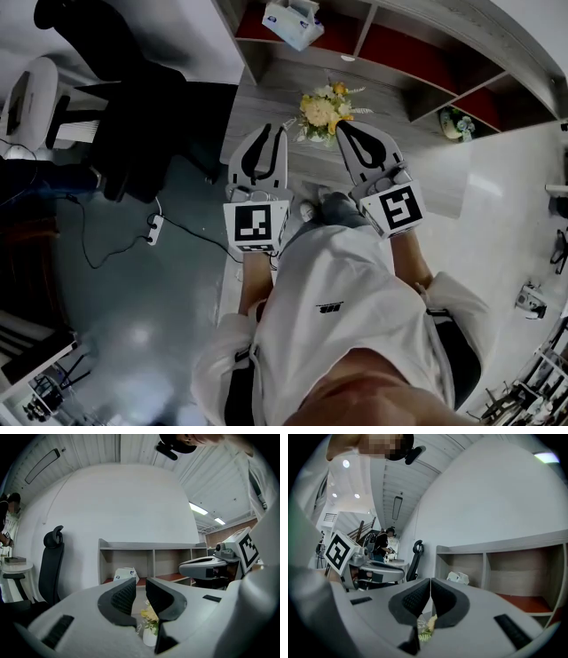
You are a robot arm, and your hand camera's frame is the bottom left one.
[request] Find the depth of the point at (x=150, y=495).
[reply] About 59.5 centimeters.
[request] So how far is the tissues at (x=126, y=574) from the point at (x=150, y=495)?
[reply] I get 76.3 centimeters.
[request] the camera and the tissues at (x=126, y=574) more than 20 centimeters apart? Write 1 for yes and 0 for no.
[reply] 1
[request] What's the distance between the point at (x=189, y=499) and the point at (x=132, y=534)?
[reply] Just about 235.9 centimeters.
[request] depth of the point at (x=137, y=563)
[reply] 47.2 centimeters, roughly.
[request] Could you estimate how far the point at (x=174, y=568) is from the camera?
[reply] About 50.9 centimeters.
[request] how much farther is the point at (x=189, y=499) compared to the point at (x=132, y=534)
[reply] My estimate is 105.3 centimeters.
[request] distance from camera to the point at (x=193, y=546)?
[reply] Roughly 58.3 centimeters.
